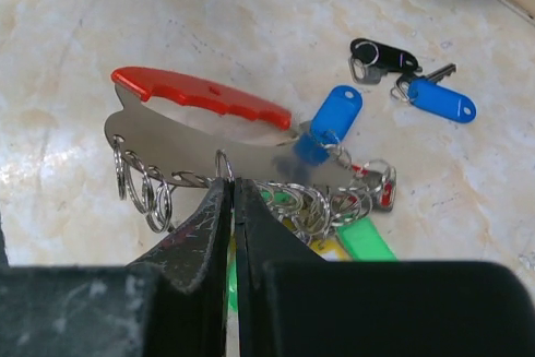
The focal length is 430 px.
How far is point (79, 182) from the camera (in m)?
0.236
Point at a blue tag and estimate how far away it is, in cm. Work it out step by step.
Pixel: (428, 96)
Endpoints: (409, 88), (475, 116)
Size in the image = √((475 − 409)² + (116 − 88)²) = 72 px
Physical size ≈ 4.9 cm
Depth = focal length × physical size / size in the image = 430 × 4.9 / 72 = 29.3 cm
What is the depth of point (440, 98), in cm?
28.4
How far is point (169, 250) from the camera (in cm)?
8.5
